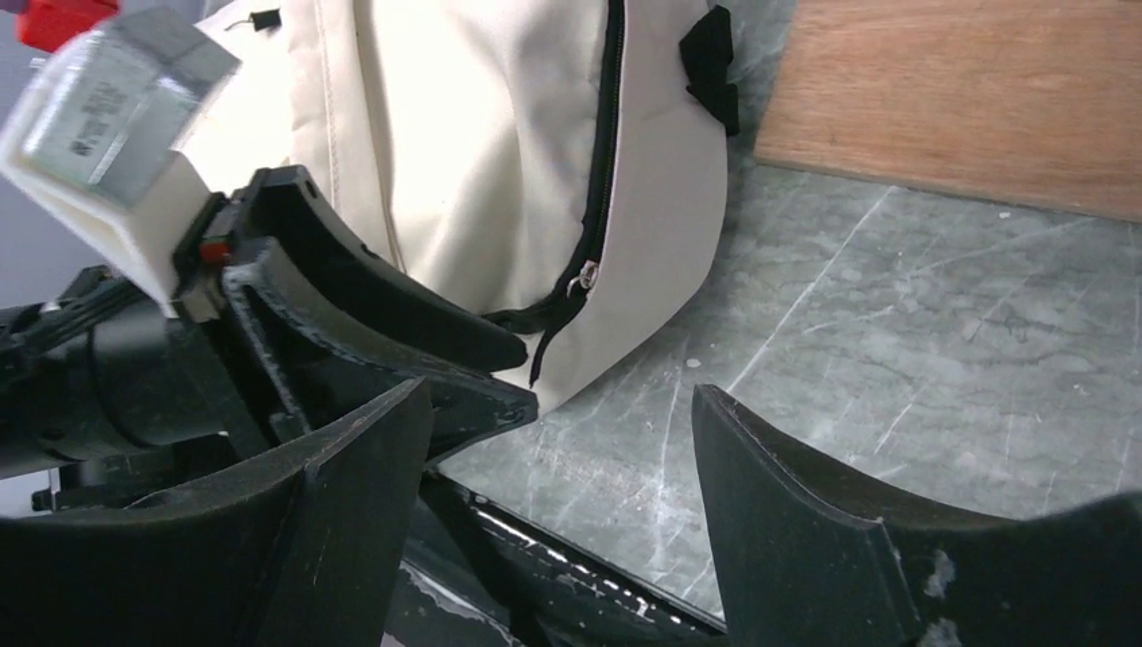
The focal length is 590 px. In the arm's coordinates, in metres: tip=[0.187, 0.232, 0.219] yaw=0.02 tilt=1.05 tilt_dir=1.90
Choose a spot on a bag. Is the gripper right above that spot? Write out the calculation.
Bag: at (472, 135)
Going straight down, the gripper lands at: (745, 386)
Gap right in the image ~ -0.095 m
Gap up in the image ~ 0.119 m
Image right, in the arm's axes = (cos(yaw), sin(yaw)) = (cos(0.02), sin(0.02)) = (1.000, 0.020)
Image up, in the arm's axes = (-sin(yaw), cos(yaw)) = (-0.020, 1.000)
Move = gap right * image right + gap up * image up = -0.095 * (1.000, 0.020) + 0.119 * (-0.020, 1.000) = (-0.097, 0.117) m
Target = tip + move = (0.187, 0.232) + (-0.097, 0.117) = (0.090, 0.349) m
Length of the move = sqrt((-0.097)**2 + 0.117**2) = 0.152 m
Lined up (within 0.02 m)? 0.152 >= 0.02, so no
